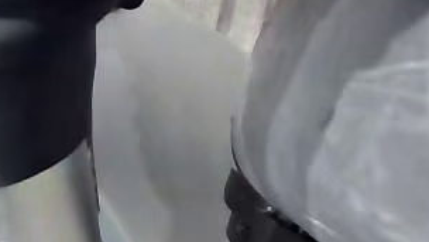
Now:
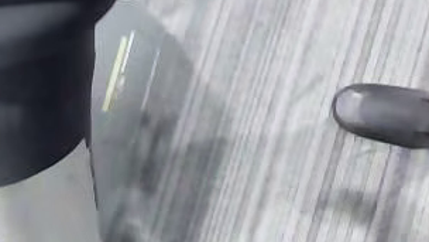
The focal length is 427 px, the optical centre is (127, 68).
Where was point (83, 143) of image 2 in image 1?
on the gripper
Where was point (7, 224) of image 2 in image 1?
on the gripper
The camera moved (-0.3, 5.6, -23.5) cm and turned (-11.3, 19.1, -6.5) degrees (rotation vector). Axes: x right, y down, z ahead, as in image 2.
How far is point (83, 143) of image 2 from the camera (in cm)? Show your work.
In image 1: it moves with the camera, so can't triangulate
Estimated depth ~ 6.8 cm
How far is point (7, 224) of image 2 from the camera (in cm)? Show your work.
In image 1: it moves with the camera, so can't triangulate
Estimated depth ~ 6.1 cm
